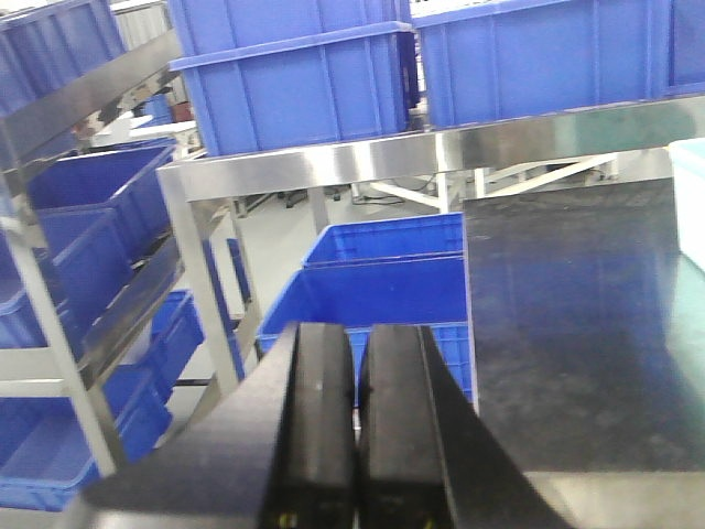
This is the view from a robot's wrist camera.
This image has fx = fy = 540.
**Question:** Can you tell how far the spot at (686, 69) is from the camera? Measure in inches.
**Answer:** roughly 32.5 inches

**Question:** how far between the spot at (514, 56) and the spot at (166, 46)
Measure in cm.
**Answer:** roughly 88.6 centimeters

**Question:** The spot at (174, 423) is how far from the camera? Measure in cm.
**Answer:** roughly 148.2 centimeters

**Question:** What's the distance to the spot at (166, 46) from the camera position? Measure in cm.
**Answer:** roughly 131.8 centimeters

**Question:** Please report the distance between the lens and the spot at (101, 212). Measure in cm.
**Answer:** roughly 123.4 centimeters

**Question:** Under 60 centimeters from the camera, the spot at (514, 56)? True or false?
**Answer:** false

